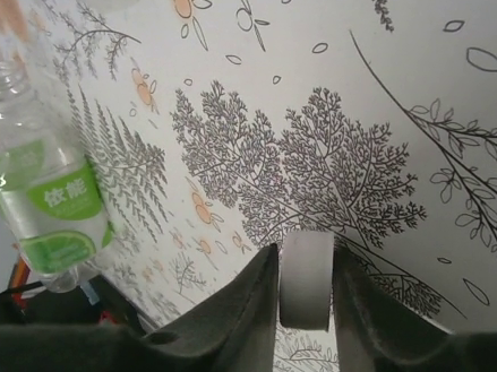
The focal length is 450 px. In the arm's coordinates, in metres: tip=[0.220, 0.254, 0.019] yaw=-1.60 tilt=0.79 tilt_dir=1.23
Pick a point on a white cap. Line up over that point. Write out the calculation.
White cap: at (307, 295)
Where the gripper would land: (323, 245)
Gap right in the picture ≈ 0.013 m, after correcting for the viewing angle (in raw pixels, the point is left of the landing spot)
Gap up in the picture ≈ 0.001 m
Picture right, in the arm's axes = (cos(yaw), sin(yaw)) = (cos(-1.60), sin(-1.60)) = (-0.029, -1.000)
Picture up, in the arm's axes = (-sin(yaw), cos(yaw)) = (1.000, -0.029)
Move = gap right × picture right + gap up × picture up = 0.013 × (-0.029, -1.000) + 0.001 × (1.000, -0.029) = (0.001, -0.013) m
Target = tip + move = (0.220, 0.254) + (0.001, -0.013) = (0.221, 0.241) m
Distance to move = √(0.001² + (-0.013)²) = 0.013 m
Lined up before moving (within 0.02 m)? 0.013 < 0.02, so yes
